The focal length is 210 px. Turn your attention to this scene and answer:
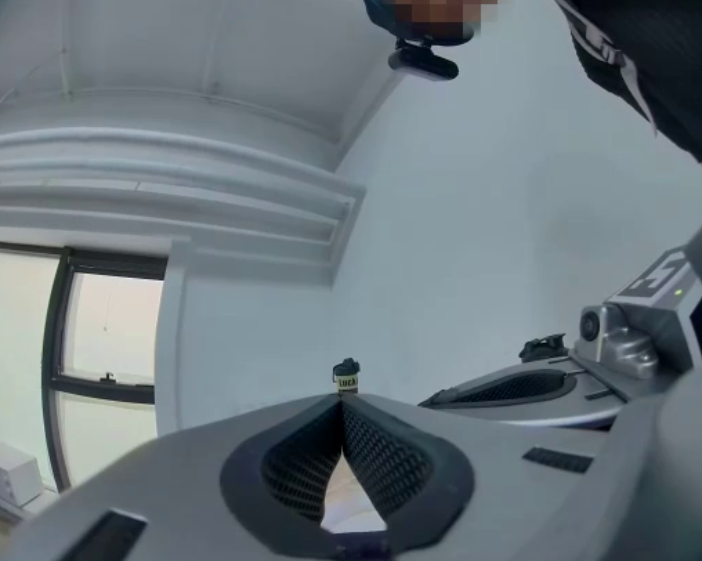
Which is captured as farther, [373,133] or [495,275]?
[373,133]

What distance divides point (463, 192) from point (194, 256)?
1380mm

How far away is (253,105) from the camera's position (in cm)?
142.1

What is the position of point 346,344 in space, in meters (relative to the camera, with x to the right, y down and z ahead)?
(-0.028, 0.385, 1.211)

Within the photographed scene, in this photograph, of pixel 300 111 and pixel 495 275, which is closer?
pixel 495 275

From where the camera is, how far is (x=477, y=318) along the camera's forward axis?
0.581 meters

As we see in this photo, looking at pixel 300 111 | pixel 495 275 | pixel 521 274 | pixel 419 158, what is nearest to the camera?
pixel 521 274

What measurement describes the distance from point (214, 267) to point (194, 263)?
12.6 cm

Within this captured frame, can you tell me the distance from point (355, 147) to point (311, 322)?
1.239 m

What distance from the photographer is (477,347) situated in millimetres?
570

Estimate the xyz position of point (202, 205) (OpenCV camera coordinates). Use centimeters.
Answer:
(-91.2, -47.0, 108.6)

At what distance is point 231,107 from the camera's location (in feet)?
4.418

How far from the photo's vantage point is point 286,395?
3.576ft

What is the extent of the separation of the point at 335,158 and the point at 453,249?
5.206 feet

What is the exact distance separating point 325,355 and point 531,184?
131.4 centimetres

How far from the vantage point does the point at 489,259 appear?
565 millimetres

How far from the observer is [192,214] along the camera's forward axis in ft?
3.591

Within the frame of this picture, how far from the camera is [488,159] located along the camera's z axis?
563 millimetres

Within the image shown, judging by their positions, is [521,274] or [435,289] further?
[435,289]

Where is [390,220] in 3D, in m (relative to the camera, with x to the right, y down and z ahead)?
(0.190, -0.291, 0.977)

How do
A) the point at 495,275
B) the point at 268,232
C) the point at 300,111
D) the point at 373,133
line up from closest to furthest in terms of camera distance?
the point at 495,275 → the point at 373,133 → the point at 268,232 → the point at 300,111

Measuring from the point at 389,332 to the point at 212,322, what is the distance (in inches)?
37.19

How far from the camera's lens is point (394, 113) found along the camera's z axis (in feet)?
3.253
